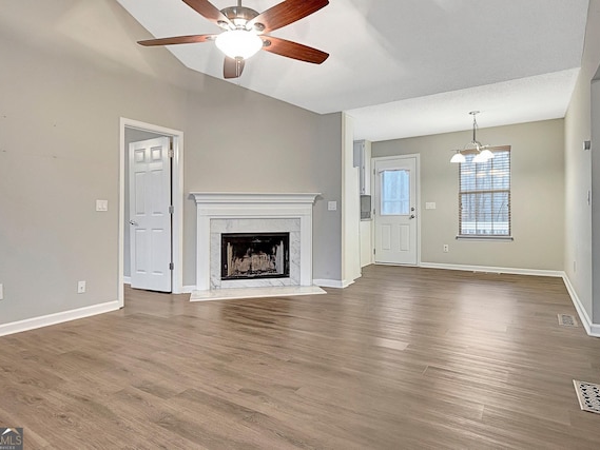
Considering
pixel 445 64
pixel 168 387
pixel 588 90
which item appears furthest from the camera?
pixel 445 64

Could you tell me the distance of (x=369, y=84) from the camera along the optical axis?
4.34 m

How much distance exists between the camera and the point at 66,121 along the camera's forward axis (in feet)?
11.4

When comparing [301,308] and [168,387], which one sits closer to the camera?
[168,387]

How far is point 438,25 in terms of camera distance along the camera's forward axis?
3245 millimetres

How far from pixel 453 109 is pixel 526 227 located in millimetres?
2522

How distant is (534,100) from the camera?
4956mm

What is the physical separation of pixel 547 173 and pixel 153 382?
657 cm

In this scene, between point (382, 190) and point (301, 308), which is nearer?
point (301, 308)

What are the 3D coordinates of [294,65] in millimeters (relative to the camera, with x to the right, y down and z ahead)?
(-62, -1830, 4195)

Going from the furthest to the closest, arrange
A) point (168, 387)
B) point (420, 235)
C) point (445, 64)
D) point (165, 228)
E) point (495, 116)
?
point (420, 235), point (495, 116), point (165, 228), point (445, 64), point (168, 387)

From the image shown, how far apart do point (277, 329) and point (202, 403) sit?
1.35 metres

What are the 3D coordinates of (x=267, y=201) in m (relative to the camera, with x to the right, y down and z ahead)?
(-0.46, -0.32, 5.08)

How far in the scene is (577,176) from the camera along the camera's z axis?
4166mm

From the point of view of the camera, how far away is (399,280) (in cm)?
572

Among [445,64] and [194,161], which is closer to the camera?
[445,64]

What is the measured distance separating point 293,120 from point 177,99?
1609mm

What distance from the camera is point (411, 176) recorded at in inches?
289

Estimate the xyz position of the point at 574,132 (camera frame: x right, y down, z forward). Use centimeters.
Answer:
(334, -113, 451)

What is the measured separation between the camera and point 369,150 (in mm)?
7674

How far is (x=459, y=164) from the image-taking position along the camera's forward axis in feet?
22.5

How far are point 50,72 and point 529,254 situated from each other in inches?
280

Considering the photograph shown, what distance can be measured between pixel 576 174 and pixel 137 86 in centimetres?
510
